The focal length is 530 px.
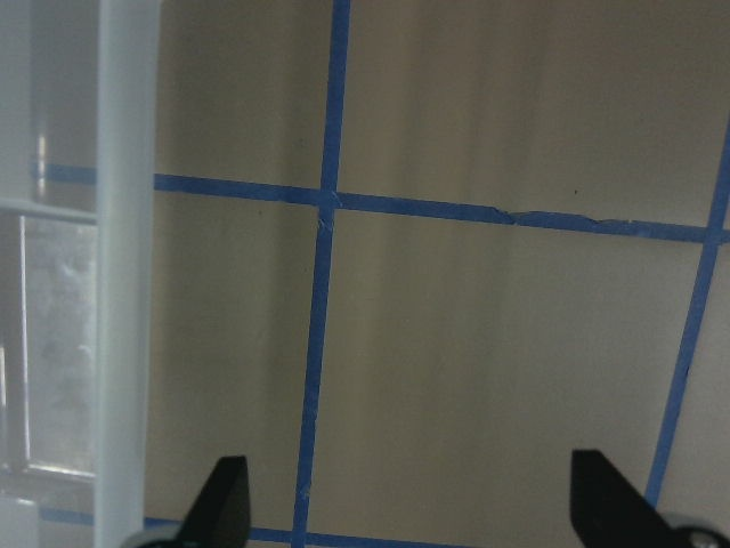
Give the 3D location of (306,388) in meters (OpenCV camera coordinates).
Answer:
(-0.040, 0.075, 0.349)

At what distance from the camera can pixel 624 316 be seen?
33.4 cm

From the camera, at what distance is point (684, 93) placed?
0.30m

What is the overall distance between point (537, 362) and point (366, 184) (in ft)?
0.52

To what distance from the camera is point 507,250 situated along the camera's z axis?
0.33 meters

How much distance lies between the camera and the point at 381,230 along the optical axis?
1.069 ft

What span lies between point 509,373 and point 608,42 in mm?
206

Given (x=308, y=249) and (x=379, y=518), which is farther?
(x=379, y=518)

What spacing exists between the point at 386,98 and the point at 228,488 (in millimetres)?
243

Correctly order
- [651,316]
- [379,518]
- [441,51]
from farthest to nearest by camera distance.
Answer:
1. [379,518]
2. [651,316]
3. [441,51]

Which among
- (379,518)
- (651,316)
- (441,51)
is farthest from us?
(379,518)

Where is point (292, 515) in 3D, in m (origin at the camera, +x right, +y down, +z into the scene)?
(-0.052, 0.168, 0.369)

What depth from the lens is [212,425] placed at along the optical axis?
1.166ft

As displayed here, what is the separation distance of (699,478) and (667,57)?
27.4 centimetres

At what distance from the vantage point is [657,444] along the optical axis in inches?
13.88

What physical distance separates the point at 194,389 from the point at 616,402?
277 millimetres

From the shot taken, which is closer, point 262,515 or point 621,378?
point 621,378

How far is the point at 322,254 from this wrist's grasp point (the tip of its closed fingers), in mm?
188

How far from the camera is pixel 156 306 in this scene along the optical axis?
1.112ft

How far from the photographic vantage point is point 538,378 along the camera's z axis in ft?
1.13

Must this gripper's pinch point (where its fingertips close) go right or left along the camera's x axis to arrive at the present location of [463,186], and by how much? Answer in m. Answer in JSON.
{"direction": "right", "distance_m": 0.046}

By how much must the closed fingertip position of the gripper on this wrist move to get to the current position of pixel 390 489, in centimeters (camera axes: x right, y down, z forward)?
(0.4, 9.0, 20.3)

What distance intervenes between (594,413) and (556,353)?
51 mm

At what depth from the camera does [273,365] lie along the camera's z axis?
0.35 meters

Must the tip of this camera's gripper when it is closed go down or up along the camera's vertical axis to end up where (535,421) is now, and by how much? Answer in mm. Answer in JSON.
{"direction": "down", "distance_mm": 40}

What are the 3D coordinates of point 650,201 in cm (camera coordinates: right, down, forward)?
(17.1, -4.4, 31.9)
